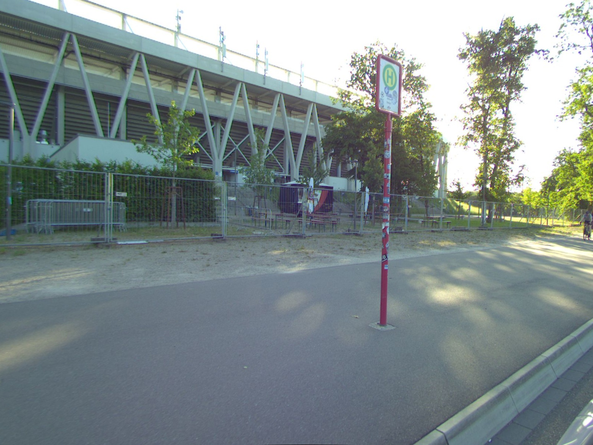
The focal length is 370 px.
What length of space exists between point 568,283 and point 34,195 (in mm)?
17048

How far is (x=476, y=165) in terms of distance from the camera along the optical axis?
3824 cm

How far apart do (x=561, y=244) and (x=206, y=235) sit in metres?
15.6

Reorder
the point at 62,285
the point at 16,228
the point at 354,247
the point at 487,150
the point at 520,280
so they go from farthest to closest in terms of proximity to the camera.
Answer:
the point at 487,150, the point at 16,228, the point at 354,247, the point at 520,280, the point at 62,285

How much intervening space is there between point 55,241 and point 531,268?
12856mm

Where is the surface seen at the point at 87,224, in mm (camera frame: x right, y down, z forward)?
(-8300, 70, 14864)

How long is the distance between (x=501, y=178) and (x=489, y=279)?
32.5 meters

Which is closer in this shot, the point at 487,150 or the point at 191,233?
the point at 191,233

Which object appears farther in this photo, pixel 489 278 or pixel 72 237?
pixel 72 237

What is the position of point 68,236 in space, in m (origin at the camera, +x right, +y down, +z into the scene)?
(-7.19, 0.43, 11.82)

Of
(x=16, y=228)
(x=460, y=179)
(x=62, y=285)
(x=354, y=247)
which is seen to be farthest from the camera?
(x=460, y=179)

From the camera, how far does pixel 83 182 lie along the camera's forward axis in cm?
1537

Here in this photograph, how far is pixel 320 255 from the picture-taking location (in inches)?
380

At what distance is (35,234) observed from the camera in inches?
484

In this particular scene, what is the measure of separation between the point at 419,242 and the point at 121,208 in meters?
11.6

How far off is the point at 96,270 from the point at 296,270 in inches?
150

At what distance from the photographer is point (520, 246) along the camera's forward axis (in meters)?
14.6

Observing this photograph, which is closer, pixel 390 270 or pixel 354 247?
pixel 390 270

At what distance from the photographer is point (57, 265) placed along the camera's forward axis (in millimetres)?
7225

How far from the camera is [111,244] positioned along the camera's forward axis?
10285mm

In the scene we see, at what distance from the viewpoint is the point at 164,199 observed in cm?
1550

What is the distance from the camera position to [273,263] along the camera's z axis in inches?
328

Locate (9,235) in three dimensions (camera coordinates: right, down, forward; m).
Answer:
(-9.29, 0.41, 12.19)
